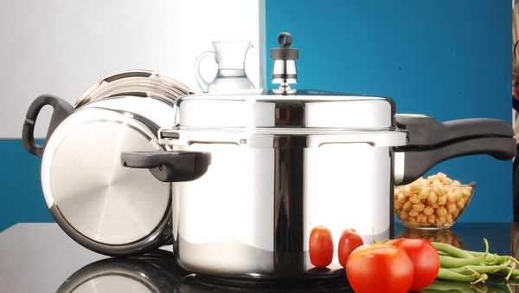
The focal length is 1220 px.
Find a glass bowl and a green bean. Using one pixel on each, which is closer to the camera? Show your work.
Glass bowl: pixel (432, 203), depth ≈ 160.8 cm
Green bean: pixel (480, 269), depth ≈ 128.5 cm
Comparison: 128.5 < 160.8
Closer to the camera: green bean
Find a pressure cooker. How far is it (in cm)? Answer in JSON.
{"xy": [294, 169], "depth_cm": 119.6}
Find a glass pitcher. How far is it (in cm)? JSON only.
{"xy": [226, 68], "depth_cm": 153.0}
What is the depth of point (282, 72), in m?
1.26
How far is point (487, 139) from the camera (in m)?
1.36
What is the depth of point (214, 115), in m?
1.23
